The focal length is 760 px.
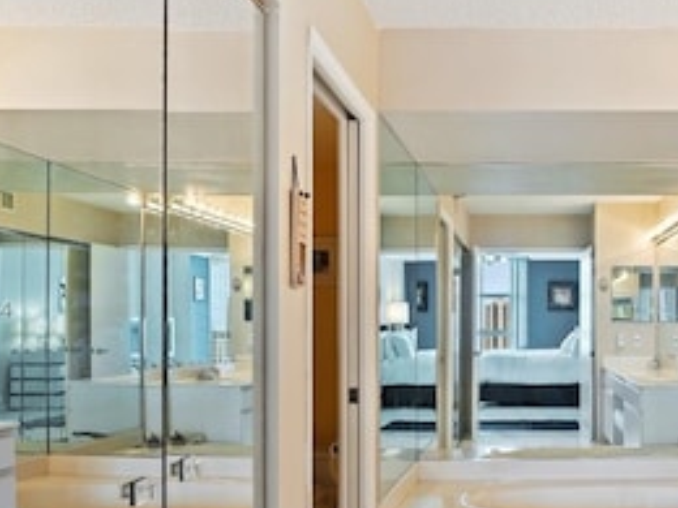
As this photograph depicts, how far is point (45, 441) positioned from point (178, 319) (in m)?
0.49

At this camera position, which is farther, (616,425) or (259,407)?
(616,425)

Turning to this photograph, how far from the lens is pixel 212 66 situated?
1811 mm

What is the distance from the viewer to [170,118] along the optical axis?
1696mm

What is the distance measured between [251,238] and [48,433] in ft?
2.54

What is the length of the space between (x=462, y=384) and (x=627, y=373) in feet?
3.58

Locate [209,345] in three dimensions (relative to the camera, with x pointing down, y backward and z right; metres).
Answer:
(0.22, -1.85, -0.28)

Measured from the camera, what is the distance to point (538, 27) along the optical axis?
307 cm

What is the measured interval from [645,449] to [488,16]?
253 centimetres

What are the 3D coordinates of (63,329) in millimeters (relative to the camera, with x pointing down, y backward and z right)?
(129, -1364, -429)

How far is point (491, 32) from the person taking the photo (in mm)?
3160

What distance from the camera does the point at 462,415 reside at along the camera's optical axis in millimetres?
4824

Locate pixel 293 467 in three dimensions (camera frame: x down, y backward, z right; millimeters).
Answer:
(581, -2084, -110)

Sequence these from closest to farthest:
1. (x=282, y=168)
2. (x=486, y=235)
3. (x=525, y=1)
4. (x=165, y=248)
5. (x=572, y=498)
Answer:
(x=165, y=248), (x=282, y=168), (x=525, y=1), (x=572, y=498), (x=486, y=235)

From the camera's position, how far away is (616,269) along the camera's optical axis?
459cm

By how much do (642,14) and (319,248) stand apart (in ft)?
7.14

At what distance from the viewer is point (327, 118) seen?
142 inches

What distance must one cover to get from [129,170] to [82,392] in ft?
1.40

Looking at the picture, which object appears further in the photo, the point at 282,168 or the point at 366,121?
the point at 366,121

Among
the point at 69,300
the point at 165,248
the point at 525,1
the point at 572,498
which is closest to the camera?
the point at 69,300

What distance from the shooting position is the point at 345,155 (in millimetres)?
3131

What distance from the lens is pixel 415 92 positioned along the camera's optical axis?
3.23m

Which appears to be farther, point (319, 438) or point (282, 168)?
point (319, 438)
